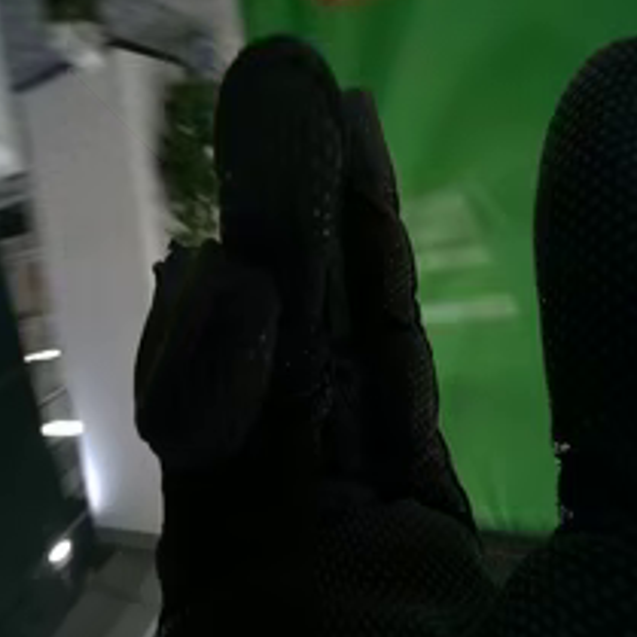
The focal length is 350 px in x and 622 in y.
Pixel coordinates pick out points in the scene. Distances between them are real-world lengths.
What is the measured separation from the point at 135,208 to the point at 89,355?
0.92 m

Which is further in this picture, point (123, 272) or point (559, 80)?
point (123, 272)

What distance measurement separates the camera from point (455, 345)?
1.39 meters

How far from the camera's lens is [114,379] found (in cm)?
298.8

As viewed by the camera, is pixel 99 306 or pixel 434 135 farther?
pixel 99 306

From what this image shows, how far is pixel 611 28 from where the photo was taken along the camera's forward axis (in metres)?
1.06

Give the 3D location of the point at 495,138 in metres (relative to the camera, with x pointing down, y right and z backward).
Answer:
(-0.360, 0.628, -1.218)

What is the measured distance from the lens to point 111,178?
2.74 metres

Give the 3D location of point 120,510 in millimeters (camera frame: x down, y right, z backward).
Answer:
(1002, -1839, -3169)

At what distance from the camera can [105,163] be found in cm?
273.0

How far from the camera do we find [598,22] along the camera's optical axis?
3.504 ft

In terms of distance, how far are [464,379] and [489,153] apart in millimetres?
503

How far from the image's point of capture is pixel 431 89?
1.25 metres

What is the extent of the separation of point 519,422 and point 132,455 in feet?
9.89

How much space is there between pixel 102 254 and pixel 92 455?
1.10m

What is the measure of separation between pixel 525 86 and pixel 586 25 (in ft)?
0.60

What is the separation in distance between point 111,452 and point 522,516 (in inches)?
126.38

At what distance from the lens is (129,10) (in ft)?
7.11

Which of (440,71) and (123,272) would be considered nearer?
(440,71)

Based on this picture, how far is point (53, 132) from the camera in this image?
9.155 feet

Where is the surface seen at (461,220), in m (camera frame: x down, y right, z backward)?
(-0.208, 0.541, -1.301)
